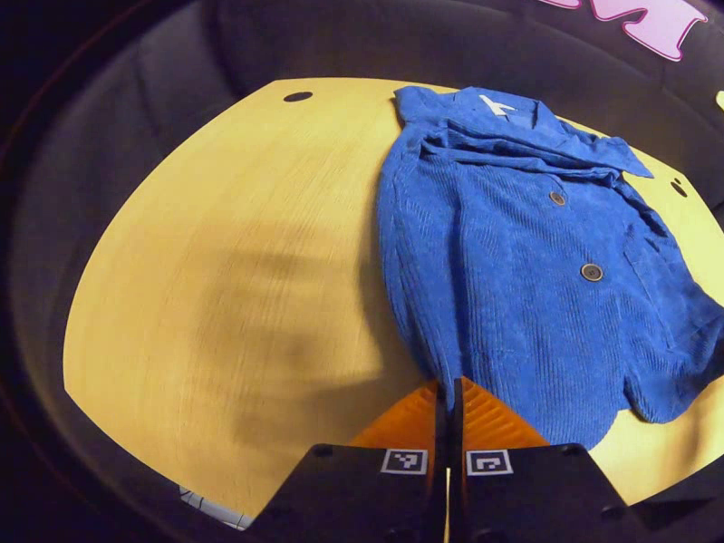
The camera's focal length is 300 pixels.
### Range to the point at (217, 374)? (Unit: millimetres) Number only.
188

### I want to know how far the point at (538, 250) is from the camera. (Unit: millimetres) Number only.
230

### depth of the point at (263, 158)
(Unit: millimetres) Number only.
335

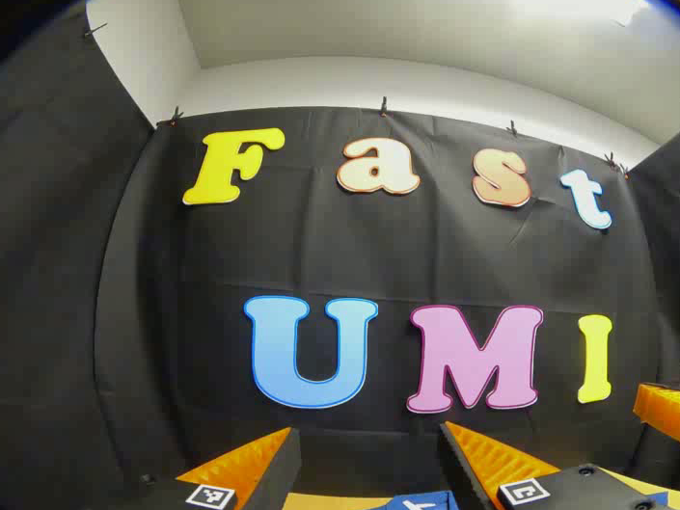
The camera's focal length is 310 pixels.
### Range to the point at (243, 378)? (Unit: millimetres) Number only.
712

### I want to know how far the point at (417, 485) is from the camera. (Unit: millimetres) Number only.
593

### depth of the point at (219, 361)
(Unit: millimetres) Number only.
727

